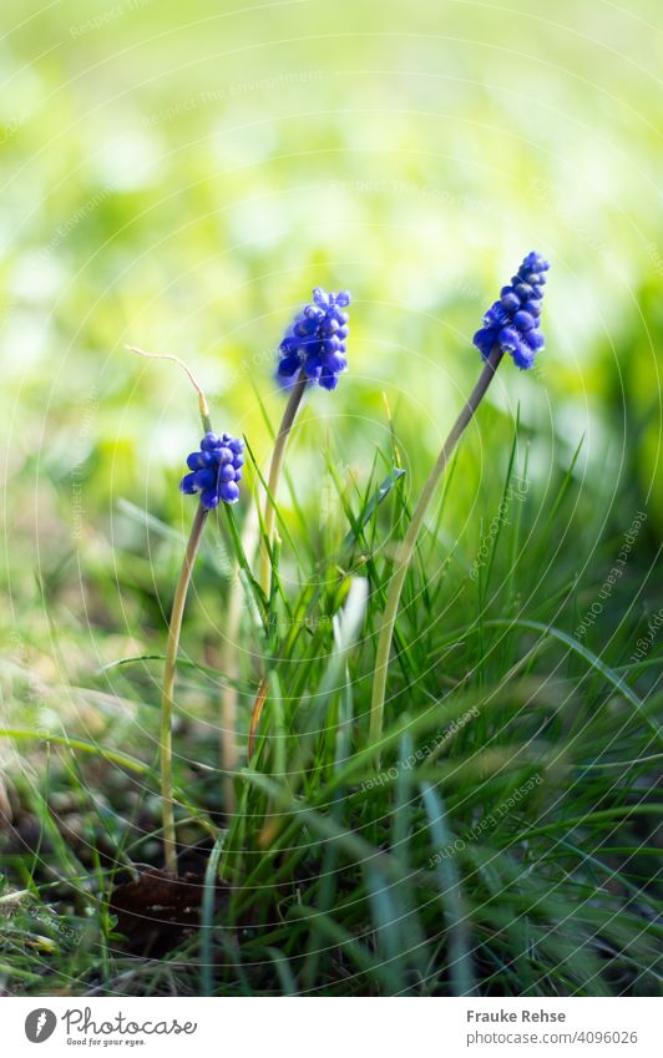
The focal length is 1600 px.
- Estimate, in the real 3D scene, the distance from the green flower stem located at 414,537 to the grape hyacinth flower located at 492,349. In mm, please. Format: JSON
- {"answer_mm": 56}
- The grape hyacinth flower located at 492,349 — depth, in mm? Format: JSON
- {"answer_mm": 439}
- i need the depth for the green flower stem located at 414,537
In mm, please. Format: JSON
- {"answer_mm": 438}
